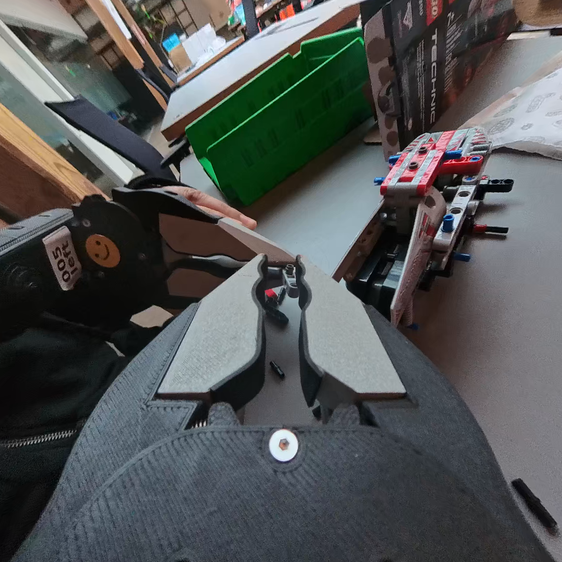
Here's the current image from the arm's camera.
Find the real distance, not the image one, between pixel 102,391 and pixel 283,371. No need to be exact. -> 19 cm
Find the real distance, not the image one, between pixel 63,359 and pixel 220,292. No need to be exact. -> 29 cm
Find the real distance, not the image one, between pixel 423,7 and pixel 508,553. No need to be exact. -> 35 cm
